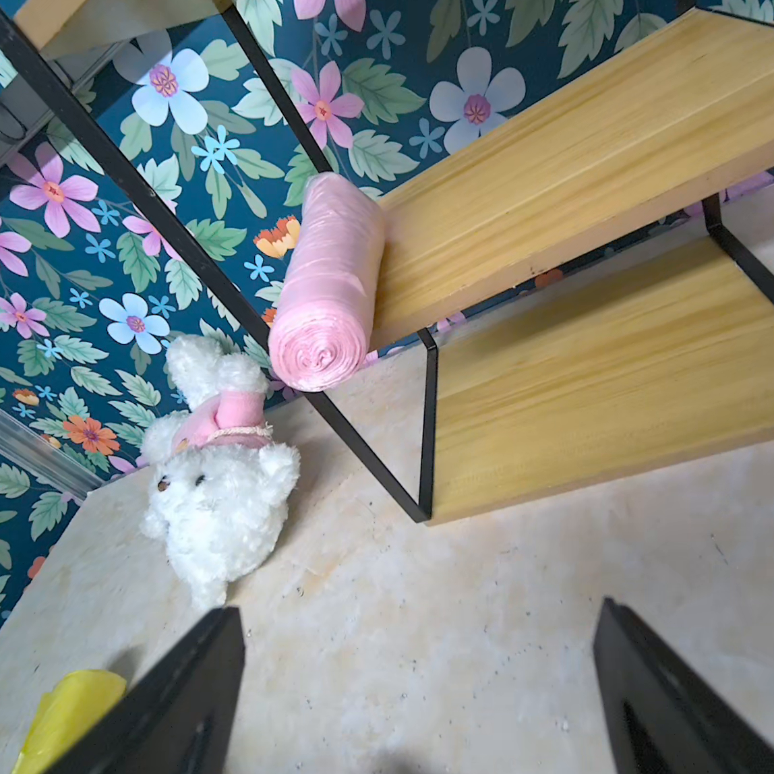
* **jaw alignment to the pink roll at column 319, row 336:** 45 mm left; 10 mm up
* **the pink roll ahead of fingertips along the tool axis:** 129 mm
